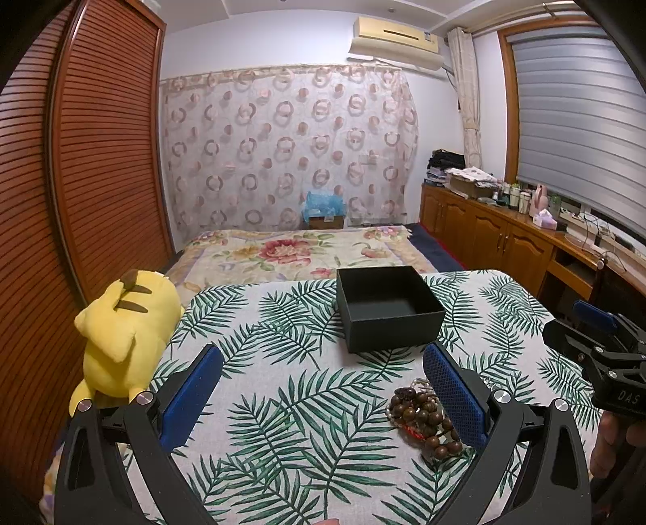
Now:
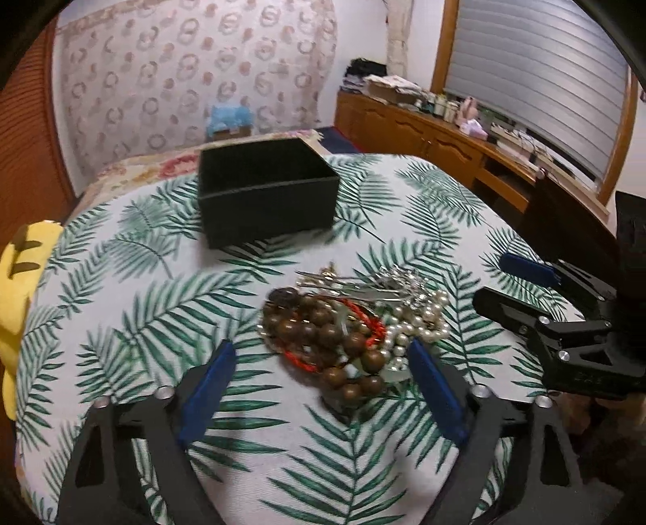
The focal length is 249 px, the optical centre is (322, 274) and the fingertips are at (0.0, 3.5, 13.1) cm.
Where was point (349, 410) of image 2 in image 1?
[437, 463]
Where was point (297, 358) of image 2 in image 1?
[412, 430]
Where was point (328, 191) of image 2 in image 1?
[436, 321]
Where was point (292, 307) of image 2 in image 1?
[411, 400]
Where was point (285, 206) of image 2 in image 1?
[407, 330]
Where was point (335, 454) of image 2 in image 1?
[425, 488]
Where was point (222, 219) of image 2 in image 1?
[361, 335]
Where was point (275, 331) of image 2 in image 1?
[401, 414]
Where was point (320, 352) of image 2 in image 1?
[427, 427]
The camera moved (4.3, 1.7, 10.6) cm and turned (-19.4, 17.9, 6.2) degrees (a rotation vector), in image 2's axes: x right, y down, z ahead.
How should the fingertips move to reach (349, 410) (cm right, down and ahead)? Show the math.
In image 1: (437, 463)
Lens distortion: too large to triangulate
Estimated depth: about 13.5 cm
Right of the camera: about 1.6 cm
Down from the camera: about 8.2 cm
Offset = (right, down, depth) - fingertips = (1.6, 8.2, 13.5) - (0.0, 3.5, 13.1) = (1.6, 4.7, 0.4) cm
If I closed now, would that point be between the fingertips? no
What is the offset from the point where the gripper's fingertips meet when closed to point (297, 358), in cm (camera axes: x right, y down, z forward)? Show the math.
In image 1: (412, 430)
Lens distortion: too large to triangulate
Estimated depth: about 14.2 cm
Right of the camera: about -1.5 cm
Down from the camera: about 5.0 cm
Offset = (right, down, depth) - fingertips = (-1.5, 5.0, 14.2) - (0.0, 3.5, 13.1) = (-1.5, 1.5, 1.1) cm
If I closed now, would that point be between the fingertips? maybe
